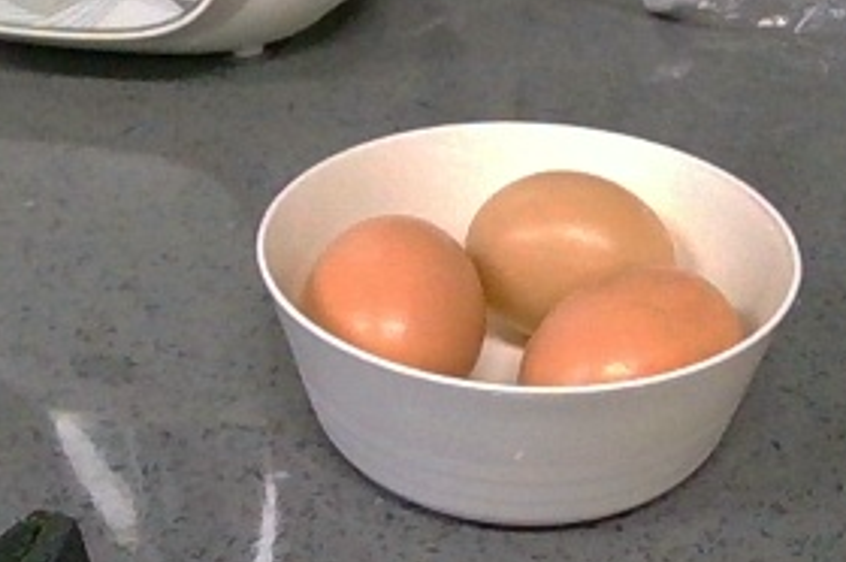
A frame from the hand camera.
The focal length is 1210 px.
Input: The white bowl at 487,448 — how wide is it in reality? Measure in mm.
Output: approx. 102 millimeters
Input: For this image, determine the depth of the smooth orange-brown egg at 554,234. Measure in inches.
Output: approx. 11.0 inches
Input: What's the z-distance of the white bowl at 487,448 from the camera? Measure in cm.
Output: approx. 22.7 centimeters
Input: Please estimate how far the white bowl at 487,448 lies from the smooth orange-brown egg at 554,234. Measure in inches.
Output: approx. 2.7 inches
